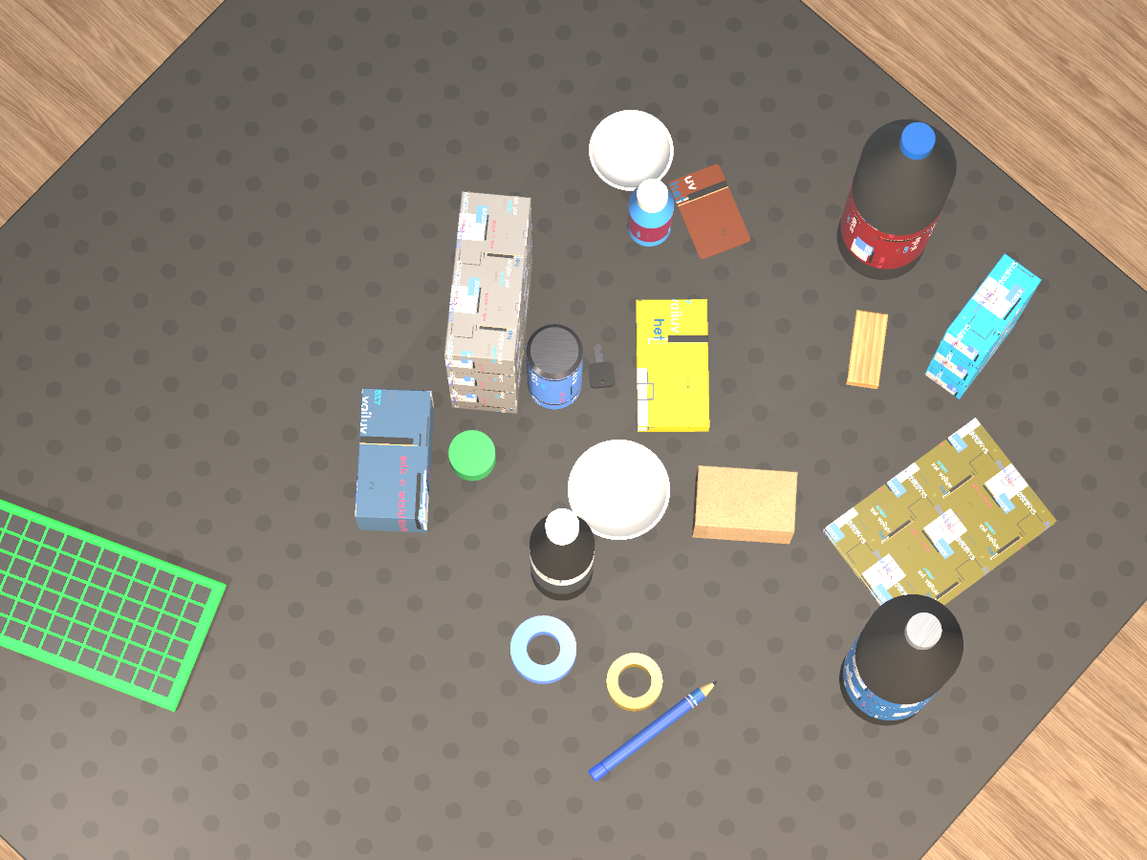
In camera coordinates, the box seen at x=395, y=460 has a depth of two hundred eighty-three centimetres.
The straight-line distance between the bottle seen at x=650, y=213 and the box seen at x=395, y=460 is thirty-four centimetres.
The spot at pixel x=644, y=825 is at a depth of two hundred eighty-two centimetres.
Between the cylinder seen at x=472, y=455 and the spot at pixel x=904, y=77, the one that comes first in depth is the cylinder seen at x=472, y=455.
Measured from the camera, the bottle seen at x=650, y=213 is two hundred eighty-six centimetres away.
